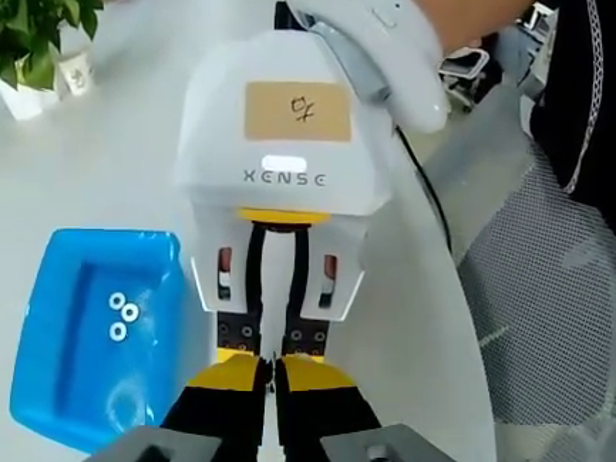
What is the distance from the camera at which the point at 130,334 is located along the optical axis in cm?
20.1

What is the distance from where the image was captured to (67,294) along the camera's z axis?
0.644 feet

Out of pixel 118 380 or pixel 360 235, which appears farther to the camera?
pixel 118 380

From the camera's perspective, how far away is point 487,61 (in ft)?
5.108

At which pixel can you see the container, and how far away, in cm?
(71, 368), 17.1 cm

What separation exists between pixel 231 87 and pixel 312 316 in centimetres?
11.5

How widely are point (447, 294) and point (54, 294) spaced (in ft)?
1.163

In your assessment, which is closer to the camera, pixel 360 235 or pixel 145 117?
pixel 360 235

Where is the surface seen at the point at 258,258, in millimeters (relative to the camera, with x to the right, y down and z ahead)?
(-25, 14, 148)

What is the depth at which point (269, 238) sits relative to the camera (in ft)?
0.909

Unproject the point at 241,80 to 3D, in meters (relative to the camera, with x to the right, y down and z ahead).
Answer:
(-0.016, -0.038, 0.067)

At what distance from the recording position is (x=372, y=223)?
0.302 metres

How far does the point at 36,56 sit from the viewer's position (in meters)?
0.245

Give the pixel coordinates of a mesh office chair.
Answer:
(548,306)

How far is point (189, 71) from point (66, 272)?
410 millimetres

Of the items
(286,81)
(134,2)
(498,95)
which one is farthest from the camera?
(134,2)

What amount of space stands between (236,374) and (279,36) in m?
0.108

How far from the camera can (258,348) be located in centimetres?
15.2

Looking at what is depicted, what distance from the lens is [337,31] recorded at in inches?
2.69
